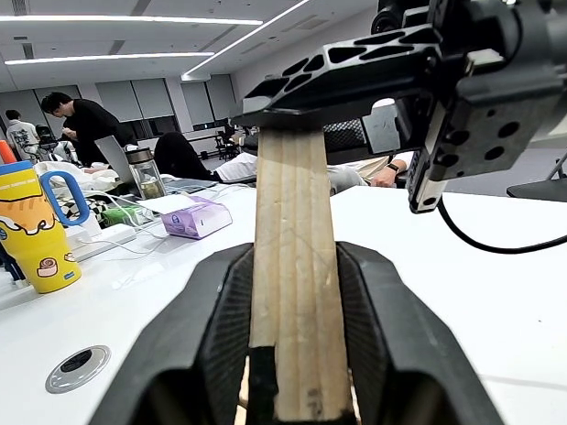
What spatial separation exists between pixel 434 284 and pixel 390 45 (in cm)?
25.8

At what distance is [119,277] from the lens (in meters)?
0.472

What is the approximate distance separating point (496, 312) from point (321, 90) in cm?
25.6

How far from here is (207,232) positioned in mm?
584

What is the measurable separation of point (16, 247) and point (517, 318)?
2.127 feet

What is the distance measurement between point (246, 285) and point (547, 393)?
0.735 feet

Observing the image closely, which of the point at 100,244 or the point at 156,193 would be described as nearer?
the point at 100,244

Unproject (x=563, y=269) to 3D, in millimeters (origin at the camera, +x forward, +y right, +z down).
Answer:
(274, 292, 59)

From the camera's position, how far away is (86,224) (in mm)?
632

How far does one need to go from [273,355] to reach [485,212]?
1.604ft

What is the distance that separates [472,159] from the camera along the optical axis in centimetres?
12.1

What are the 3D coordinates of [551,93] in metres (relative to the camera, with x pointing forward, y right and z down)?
(0.099, 0.097, -0.043)

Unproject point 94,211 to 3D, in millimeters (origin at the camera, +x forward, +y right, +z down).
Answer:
(718, -473, -2)

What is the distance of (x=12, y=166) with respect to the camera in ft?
1.391

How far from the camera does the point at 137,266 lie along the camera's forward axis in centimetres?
50.1

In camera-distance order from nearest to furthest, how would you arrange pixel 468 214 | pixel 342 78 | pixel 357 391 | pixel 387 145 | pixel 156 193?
1. pixel 357 391
2. pixel 342 78
3. pixel 387 145
4. pixel 468 214
5. pixel 156 193

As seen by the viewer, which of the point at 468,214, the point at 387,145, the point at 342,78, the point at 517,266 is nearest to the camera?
the point at 342,78

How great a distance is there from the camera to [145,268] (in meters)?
0.485

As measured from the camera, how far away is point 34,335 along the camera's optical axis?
0.350 metres

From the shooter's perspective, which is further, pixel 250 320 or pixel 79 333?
pixel 79 333

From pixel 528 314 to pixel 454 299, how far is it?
5.7cm

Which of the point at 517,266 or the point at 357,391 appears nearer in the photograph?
the point at 357,391

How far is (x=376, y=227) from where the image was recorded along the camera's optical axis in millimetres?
459
